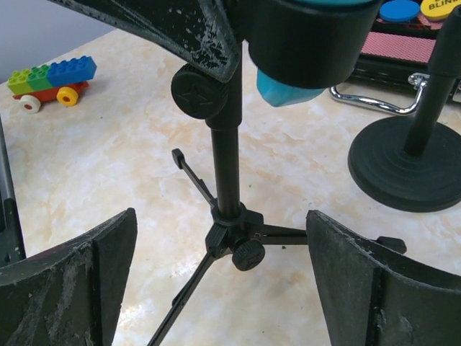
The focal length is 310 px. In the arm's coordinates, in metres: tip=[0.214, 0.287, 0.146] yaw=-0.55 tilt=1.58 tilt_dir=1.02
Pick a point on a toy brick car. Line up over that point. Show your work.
Toy brick car: pixel (39, 84)
Where the gripper would land: (252, 308)
Offset right in the picture: about -0.293 m
Offset up in the picture: about 0.319 m
Picture right, in the arm's axes = (cos(yaw), sin(yaw)) = (cos(-0.55), sin(-0.55)) = (0.853, -0.523)
Picture up, in the arm's axes = (-sin(yaw), cos(yaw)) = (0.523, 0.853)
Move = offset right * picture right + offset up * picture up = -0.293 * (0.853, -0.523) + 0.319 * (0.523, 0.853) = (-0.083, 0.425) m
Goal = tip + move = (0.214, 0.287) + (-0.083, 0.425) = (0.131, 0.712) m
Length of the move = sqrt((-0.083)^2 + 0.425^2) = 0.433 m
Already lined up (within 0.02 m)? 0.433 >= 0.02, so no
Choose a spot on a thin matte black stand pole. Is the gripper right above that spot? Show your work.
Thin matte black stand pole: pixel (413, 167)
Where the gripper would land: (252, 308)
Offset right in the picture: about 0.155 m
Offset up in the picture: about 0.105 m
Picture right, in the arm's axes = (cos(yaw), sin(yaw)) = (cos(-0.55), sin(-0.55)) = (0.853, -0.523)
Picture up, in the arm's axes = (-sin(yaw), cos(yaw)) = (0.523, 0.853)
Move = offset right * picture right + offset up * picture up = 0.155 * (0.853, -0.523) + 0.105 * (0.523, 0.853) = (0.187, 0.008) m
Goal = tip + move = (0.214, 0.287) + (0.187, 0.008) = (0.401, 0.295) m
Length of the move = sqrt(0.187^2 + 0.008^2) = 0.187 m
Lined up (within 0.02 m)? 0.187 >= 0.02, so no
